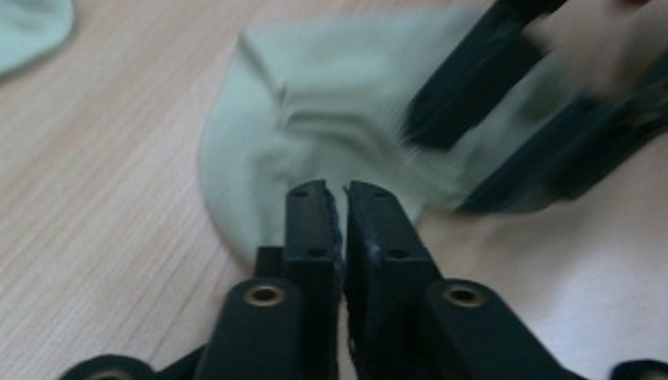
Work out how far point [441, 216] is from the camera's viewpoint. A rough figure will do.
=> 0.14 metres, roughly.
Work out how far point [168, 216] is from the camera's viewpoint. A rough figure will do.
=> 0.14 metres, roughly.
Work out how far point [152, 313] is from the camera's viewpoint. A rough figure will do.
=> 0.12 metres, roughly.
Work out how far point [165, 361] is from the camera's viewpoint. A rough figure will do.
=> 0.12 metres, roughly.
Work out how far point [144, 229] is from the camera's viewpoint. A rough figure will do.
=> 0.14 metres, roughly.
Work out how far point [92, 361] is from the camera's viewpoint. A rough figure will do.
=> 0.06 metres, roughly.
